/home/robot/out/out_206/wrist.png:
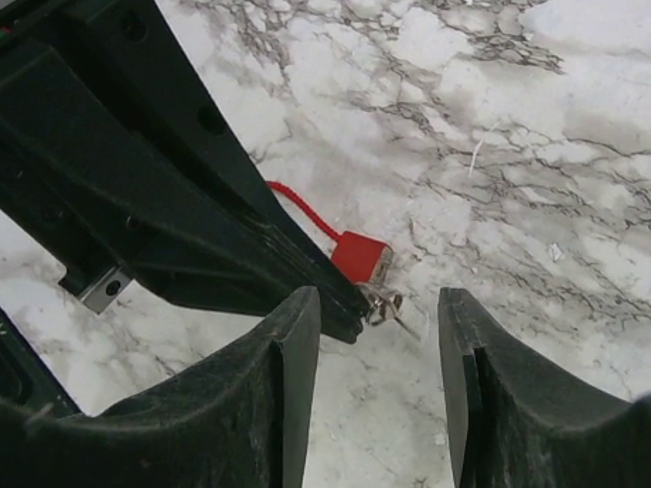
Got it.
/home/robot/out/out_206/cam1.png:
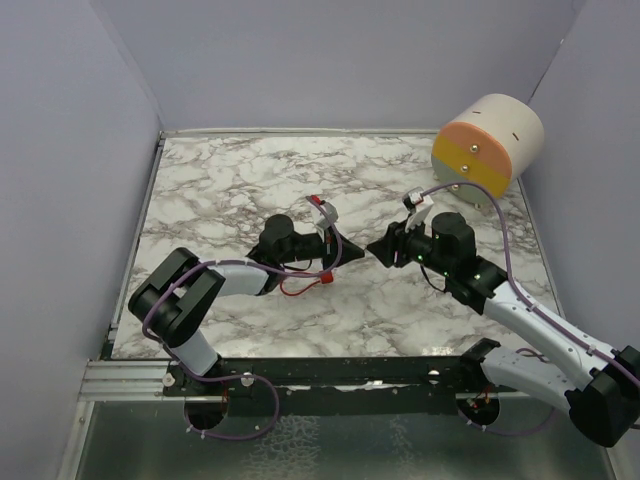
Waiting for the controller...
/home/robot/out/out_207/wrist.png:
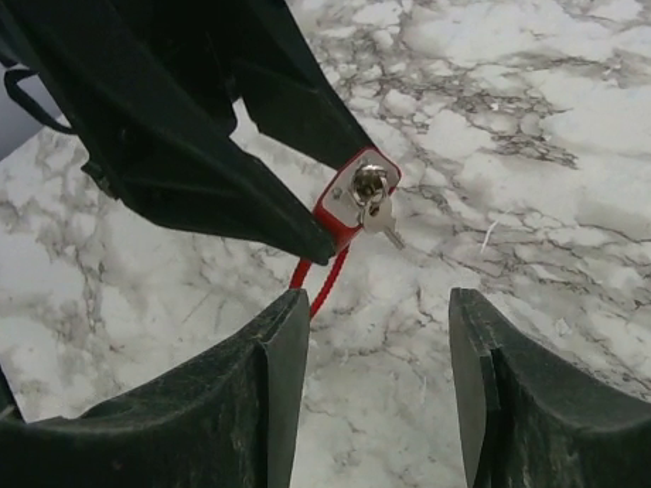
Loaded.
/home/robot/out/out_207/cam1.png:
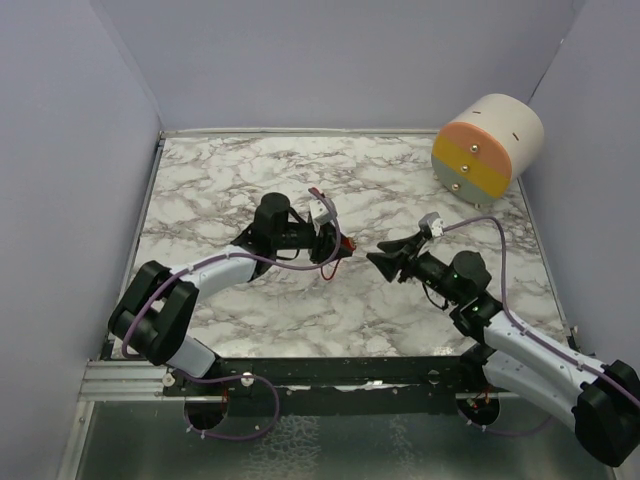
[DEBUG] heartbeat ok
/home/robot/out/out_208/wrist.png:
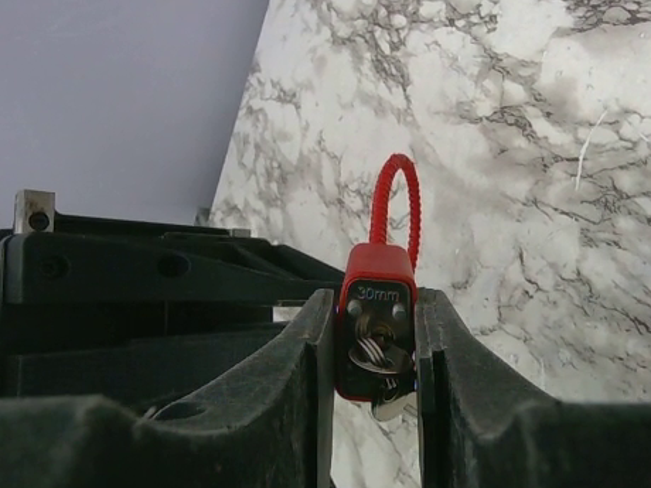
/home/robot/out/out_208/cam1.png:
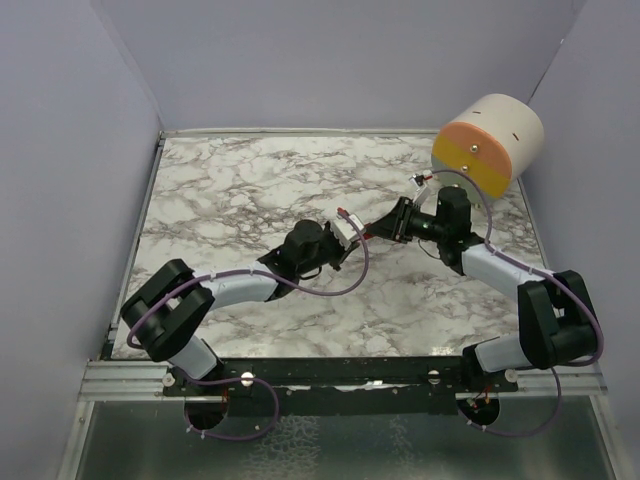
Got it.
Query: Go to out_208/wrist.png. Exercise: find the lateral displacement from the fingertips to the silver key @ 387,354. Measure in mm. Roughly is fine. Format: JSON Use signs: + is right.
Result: {"right_mm": 2}
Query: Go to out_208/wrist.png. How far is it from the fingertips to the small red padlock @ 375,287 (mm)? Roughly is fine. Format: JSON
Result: {"value_mm": 15}
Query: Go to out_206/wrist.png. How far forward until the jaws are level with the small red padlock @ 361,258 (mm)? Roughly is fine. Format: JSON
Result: {"value_mm": 120}
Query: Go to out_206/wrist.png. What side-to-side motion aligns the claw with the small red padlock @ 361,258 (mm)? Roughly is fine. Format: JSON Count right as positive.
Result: {"right_mm": -17}
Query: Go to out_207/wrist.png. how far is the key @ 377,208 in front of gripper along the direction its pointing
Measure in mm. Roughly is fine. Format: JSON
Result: {"value_mm": 47}
